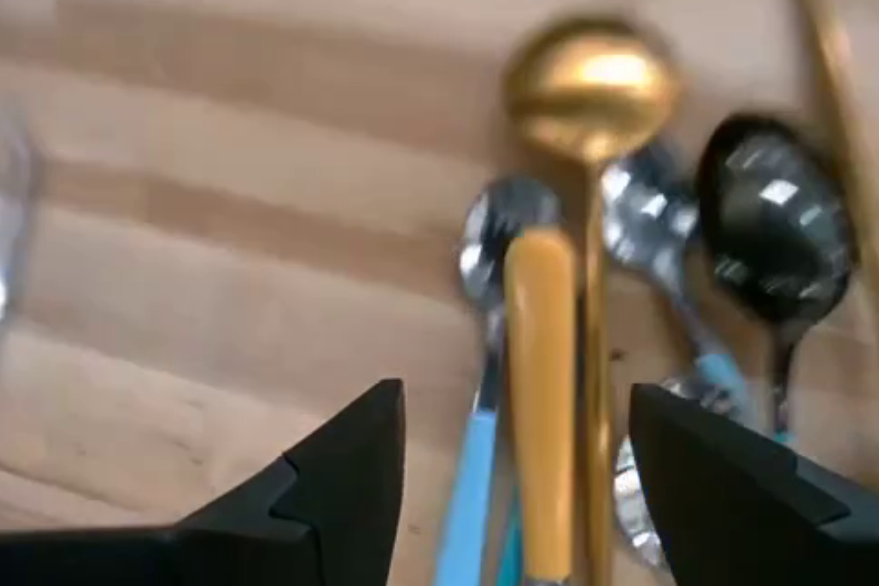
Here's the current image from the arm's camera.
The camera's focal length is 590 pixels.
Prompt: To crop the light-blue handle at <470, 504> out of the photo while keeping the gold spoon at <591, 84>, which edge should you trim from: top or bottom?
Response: bottom

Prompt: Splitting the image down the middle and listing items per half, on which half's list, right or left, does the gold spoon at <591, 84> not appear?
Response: left

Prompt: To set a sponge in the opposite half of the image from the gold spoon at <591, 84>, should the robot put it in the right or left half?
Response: left

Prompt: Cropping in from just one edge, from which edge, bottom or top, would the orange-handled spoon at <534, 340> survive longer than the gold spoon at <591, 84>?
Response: top

